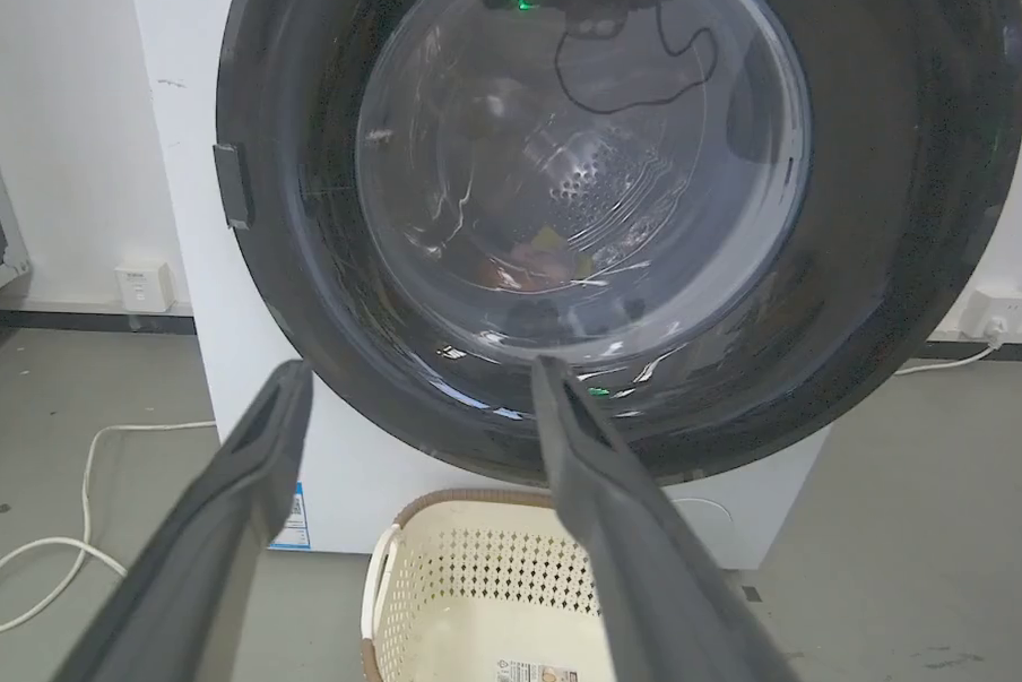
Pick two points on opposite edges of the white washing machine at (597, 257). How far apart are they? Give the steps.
Actual size ≈ 57.3 cm
Edges: (184, 257), (978, 257)
Apparent size = 978 − 184 = 794 px
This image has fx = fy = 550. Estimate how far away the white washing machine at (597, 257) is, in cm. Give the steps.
Depth = focal length × actual size ÷ apparent size = 550 × 57.3 ÷ 794 = 39.7 cm
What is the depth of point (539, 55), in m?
0.405
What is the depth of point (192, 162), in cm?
43.0
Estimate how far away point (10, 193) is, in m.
1.045
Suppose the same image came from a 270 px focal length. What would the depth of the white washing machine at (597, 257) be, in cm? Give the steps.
Depth = focal length × actual size ÷ apparent size = 270 × 57.3 ÷ 794 = 19.5 cm
